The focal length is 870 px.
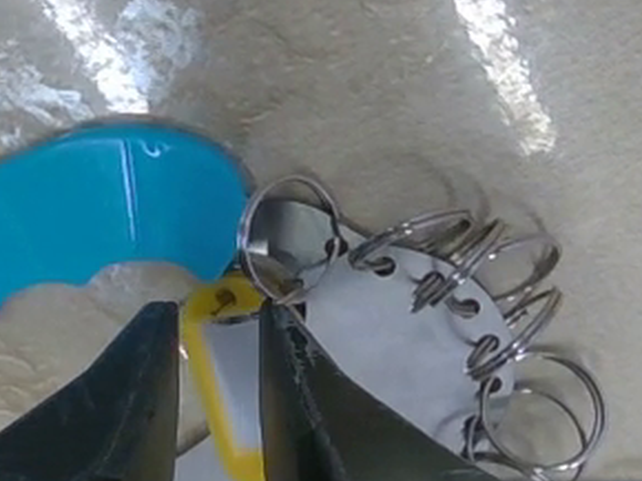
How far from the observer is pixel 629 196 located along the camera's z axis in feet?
0.533

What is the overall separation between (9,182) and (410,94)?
73mm

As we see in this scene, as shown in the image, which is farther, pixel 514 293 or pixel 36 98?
pixel 514 293

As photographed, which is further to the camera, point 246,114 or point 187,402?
point 187,402

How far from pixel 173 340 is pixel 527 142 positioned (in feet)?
0.232

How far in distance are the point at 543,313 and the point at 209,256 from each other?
65mm

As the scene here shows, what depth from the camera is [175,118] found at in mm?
152

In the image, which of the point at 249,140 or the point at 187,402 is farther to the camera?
the point at 187,402

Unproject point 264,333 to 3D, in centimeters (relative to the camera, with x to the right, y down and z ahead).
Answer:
(-1.0, 1.6, 14.8)

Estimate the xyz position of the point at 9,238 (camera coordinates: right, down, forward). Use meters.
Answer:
(-0.058, 0.000, 0.158)

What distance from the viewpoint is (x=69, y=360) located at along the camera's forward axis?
174 mm

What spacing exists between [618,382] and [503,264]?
0.037 meters

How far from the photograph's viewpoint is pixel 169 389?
12.7 centimetres

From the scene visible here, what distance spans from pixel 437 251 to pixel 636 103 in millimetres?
43

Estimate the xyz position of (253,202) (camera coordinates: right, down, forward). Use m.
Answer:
(-0.013, -0.007, 0.158)

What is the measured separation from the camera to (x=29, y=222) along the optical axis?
157 millimetres

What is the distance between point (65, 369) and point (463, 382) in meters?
0.080

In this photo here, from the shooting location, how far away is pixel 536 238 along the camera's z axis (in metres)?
0.165

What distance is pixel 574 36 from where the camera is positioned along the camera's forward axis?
5.85 inches

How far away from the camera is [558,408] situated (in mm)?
183

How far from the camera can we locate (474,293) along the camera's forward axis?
6.65 inches
